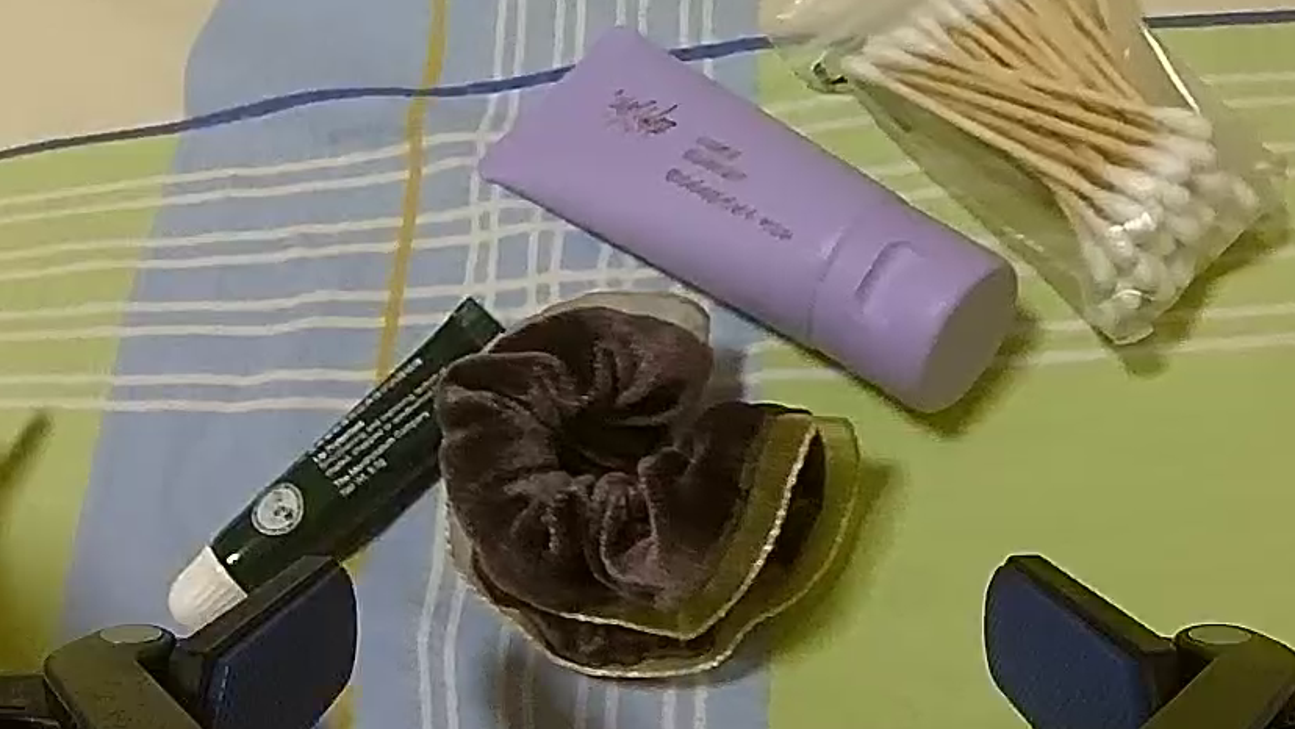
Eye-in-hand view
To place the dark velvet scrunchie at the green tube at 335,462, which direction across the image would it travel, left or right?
left

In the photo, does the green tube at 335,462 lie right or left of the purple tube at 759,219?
left

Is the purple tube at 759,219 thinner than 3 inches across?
yes

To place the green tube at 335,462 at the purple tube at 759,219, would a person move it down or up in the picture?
up

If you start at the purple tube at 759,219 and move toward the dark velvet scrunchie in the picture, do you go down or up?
down

